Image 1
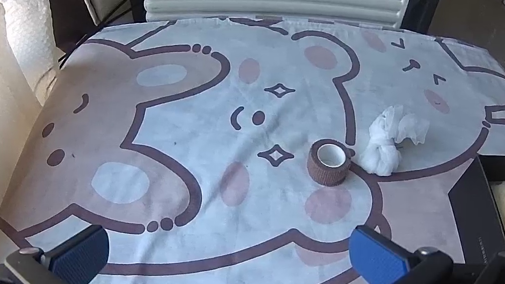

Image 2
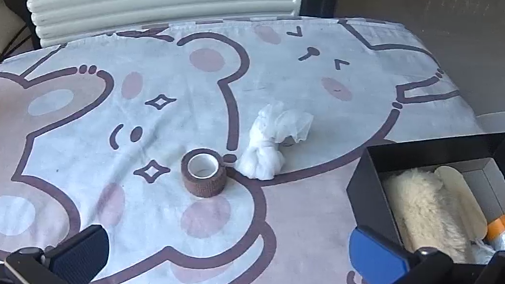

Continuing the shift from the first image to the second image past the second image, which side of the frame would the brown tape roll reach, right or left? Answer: Left.
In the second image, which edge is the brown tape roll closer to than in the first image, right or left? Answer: Left.
